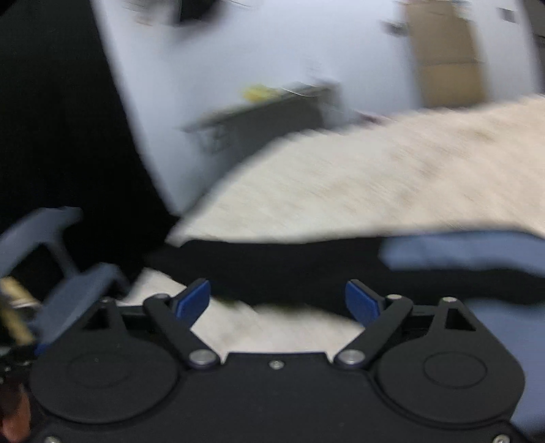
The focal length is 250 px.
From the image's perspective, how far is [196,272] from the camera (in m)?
0.416

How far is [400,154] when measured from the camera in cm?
50.2

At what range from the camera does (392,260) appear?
0.971ft

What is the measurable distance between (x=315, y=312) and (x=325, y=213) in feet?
0.724

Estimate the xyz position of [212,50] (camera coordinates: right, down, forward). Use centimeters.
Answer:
(-51.8, -136.6, 158.0)

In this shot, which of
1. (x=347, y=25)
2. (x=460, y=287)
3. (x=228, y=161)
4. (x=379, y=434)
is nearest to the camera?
(x=379, y=434)

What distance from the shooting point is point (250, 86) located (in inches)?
65.52

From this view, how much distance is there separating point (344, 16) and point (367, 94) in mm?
567

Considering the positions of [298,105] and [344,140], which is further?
[298,105]

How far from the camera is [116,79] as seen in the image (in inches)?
48.94

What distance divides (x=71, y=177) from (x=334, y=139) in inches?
54.99

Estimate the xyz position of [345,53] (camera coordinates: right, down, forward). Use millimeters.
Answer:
(425, -1104, 1311)

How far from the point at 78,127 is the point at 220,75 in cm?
111.9

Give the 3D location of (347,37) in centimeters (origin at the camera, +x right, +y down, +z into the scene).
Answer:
(43.3, -119.5, 124.6)

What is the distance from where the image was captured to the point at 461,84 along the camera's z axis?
2.786ft

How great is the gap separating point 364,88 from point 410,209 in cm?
137.2

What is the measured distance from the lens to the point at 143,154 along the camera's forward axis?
60.31 inches

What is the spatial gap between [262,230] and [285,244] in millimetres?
81

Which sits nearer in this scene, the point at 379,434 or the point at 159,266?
the point at 379,434

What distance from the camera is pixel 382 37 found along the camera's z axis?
115.8 cm

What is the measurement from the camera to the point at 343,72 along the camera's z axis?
54.68 inches

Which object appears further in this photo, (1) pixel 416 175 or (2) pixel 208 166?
(2) pixel 208 166

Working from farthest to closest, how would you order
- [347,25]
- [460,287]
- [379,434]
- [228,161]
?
[228,161] > [347,25] > [460,287] > [379,434]
